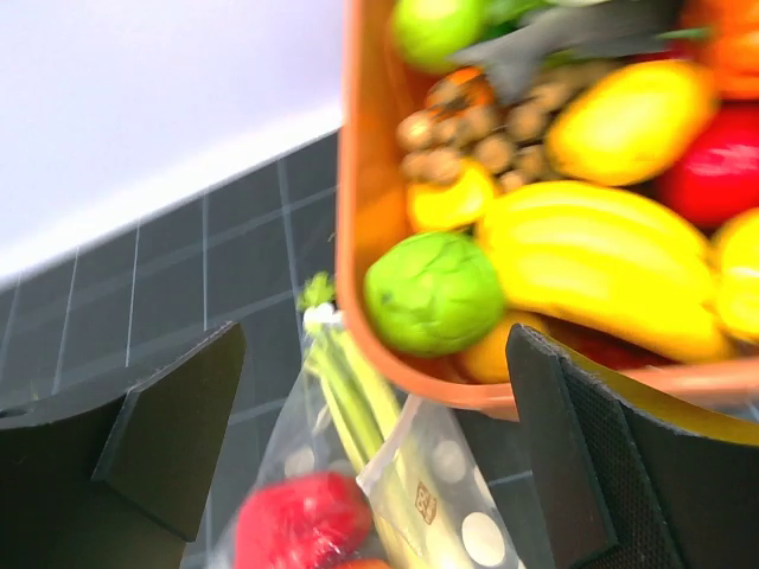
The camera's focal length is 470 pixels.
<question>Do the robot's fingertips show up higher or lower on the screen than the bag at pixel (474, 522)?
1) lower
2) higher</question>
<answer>2</answer>
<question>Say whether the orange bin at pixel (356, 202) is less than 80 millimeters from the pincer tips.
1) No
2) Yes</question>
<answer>1</answer>
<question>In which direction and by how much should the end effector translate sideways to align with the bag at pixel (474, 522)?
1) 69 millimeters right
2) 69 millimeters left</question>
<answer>1</answer>
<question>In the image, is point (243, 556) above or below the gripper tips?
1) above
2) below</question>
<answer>2</answer>
